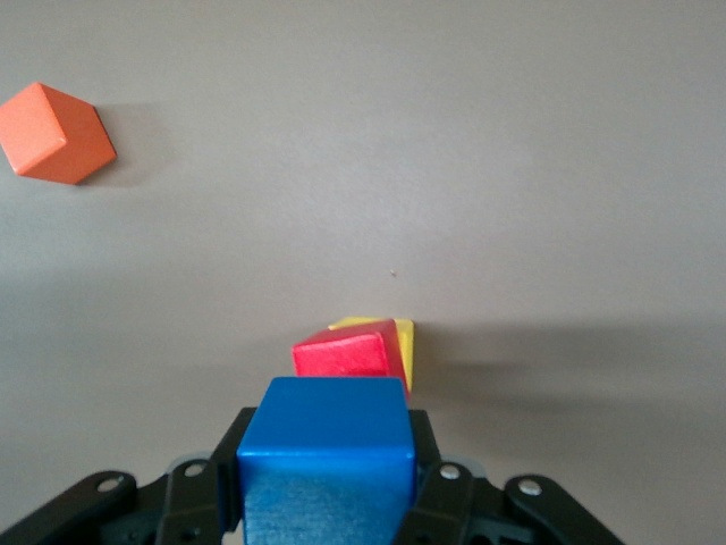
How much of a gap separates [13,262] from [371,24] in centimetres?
35.7

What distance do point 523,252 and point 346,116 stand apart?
0.156 metres

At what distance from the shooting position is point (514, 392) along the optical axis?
300 millimetres

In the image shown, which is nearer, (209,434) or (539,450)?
(539,450)

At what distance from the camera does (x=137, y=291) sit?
353 millimetres

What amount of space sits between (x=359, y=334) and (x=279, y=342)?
0.145 metres

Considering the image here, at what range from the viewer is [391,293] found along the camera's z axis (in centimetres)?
31.4

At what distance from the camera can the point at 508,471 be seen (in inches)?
11.95

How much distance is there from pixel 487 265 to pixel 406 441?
0.197 meters

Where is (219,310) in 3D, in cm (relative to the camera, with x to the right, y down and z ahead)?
(-11.3, 2.8, 34.0)

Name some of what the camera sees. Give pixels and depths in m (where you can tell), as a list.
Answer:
- red block (346, 353): 0.197 m
- yellow cube (403, 340)
- blue block (327, 454): 0.119 m

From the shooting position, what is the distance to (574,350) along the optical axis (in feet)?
0.958

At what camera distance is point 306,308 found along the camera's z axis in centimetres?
32.6

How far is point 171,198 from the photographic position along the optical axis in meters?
0.343

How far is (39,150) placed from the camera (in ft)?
0.995

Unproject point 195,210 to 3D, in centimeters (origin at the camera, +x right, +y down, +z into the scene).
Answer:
(-13.2, -4.9, 33.9)

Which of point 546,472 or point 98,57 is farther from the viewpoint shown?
point 98,57

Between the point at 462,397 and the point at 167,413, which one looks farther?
the point at 167,413
